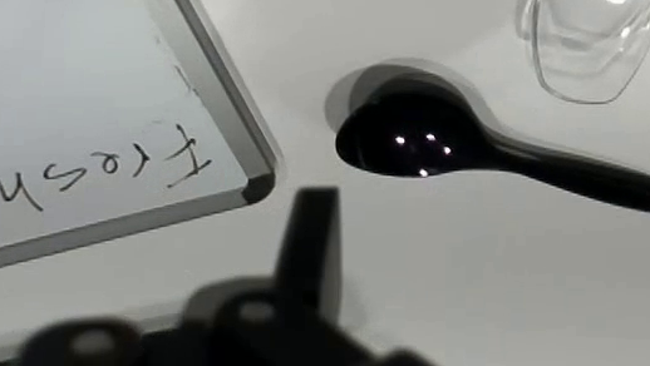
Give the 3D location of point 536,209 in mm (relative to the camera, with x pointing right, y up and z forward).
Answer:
(115, -15, 495)

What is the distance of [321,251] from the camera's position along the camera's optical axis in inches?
5.25

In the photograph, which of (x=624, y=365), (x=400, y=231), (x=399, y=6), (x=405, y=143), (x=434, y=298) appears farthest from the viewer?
(x=624, y=365)

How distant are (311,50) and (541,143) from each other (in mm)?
130

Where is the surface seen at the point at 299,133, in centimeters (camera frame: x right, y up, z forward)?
(-1.2, 2.4, 45.2)

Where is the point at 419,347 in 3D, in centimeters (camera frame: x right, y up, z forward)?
(6.1, -10.4, 58.7)

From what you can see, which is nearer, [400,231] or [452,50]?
[452,50]

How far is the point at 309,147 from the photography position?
0.457 m

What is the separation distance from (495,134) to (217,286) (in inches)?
6.90

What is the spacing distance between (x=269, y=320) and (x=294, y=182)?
1.182ft

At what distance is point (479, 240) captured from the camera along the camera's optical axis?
513 millimetres

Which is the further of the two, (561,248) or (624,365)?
(624,365)

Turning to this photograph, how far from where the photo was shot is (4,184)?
1.520 feet

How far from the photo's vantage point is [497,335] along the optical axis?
1.901 feet

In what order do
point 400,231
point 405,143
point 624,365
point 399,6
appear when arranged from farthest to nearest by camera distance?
point 624,365
point 400,231
point 405,143
point 399,6

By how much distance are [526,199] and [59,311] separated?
0.272 meters

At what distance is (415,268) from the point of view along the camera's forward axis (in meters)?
0.530

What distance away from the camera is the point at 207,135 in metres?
0.441

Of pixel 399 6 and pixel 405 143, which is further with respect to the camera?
pixel 405 143

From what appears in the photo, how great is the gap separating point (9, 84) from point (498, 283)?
0.950 feet

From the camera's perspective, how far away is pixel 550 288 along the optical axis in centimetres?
54.6

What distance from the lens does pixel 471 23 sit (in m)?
0.404

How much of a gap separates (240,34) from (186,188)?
0.096 meters
